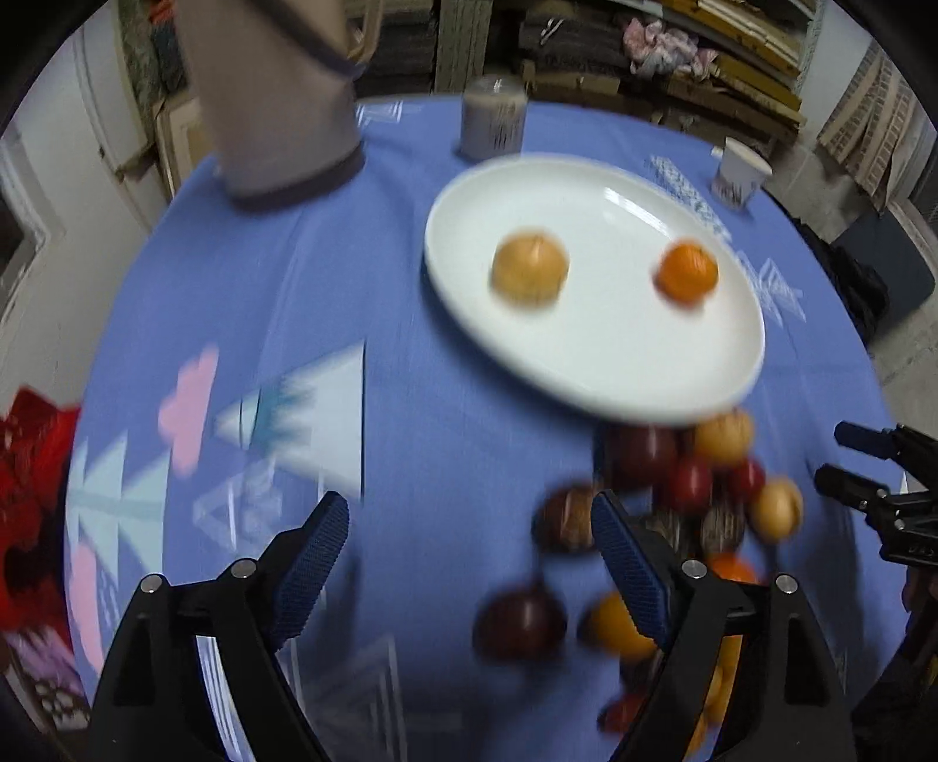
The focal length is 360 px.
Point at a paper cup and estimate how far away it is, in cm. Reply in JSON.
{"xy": [740, 173], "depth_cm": 28.2}
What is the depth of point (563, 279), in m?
0.198
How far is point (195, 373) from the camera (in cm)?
19.3
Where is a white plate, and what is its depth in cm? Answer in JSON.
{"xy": [616, 376], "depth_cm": 19.7}
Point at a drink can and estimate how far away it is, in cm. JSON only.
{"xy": [493, 118], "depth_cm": 25.7}
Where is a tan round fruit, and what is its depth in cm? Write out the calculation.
Location: (529, 268)
Edges: (493, 259), (565, 280)
Apparent size = sqrt((565 - 493)^2 + (280 - 259)^2) = 75 px
True size ≈ 4.3 cm
Depth = focal length * true size / apparent size = 360 * 4.3 / 75 = 20.6 cm
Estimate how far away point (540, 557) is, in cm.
16.1
